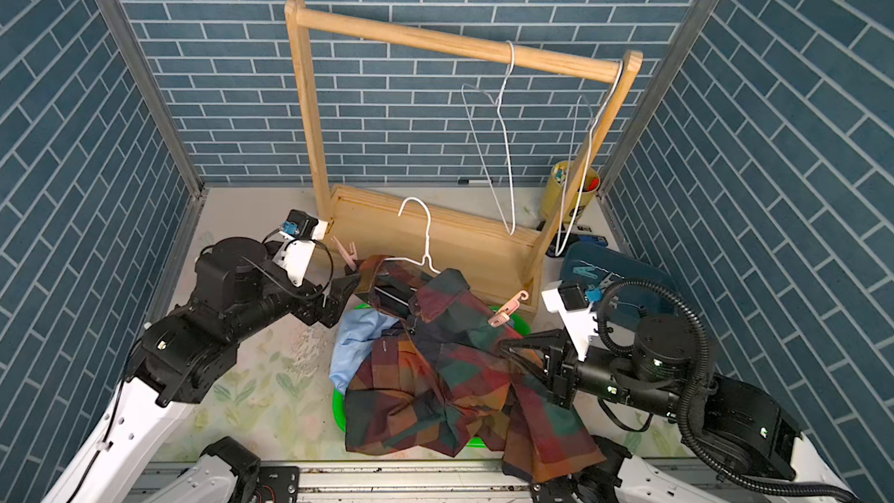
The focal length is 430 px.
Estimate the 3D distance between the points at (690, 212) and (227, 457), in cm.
101.2
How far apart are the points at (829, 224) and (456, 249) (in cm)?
67.2
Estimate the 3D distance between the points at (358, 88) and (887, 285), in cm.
96.0
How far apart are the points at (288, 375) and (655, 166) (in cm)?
99.2
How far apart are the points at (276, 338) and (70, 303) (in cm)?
38.6
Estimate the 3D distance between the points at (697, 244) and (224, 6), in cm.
110.8
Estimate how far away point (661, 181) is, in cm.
102.7
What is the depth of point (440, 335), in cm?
64.4
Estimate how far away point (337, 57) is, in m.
0.975
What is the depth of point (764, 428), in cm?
41.8
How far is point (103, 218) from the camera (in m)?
0.860
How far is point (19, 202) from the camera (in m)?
0.659
